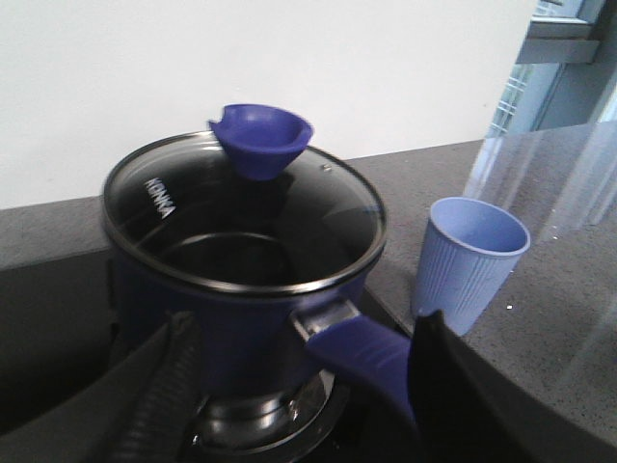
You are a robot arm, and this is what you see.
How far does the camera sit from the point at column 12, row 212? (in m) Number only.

0.460

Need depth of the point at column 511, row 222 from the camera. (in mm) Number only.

395

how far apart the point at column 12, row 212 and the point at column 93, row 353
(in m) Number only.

0.197

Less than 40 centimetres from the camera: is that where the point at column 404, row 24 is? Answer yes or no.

No

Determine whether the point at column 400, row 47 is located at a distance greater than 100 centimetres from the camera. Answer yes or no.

No

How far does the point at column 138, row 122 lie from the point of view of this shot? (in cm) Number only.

48.2

